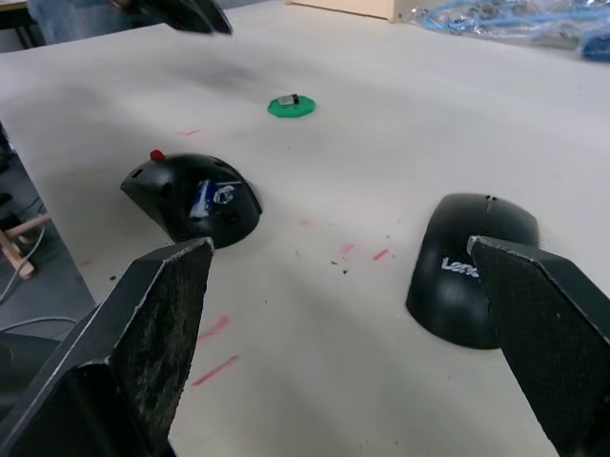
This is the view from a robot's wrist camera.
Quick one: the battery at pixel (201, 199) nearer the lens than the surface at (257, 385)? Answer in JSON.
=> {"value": false}
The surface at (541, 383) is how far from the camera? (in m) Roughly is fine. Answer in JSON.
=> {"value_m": 0.07}
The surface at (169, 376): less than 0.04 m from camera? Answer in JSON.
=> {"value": false}
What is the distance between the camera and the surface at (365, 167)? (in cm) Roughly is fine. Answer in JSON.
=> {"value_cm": 28}
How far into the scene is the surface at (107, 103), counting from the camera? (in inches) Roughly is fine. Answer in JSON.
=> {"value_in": 16}
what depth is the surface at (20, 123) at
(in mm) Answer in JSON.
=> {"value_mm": 379}
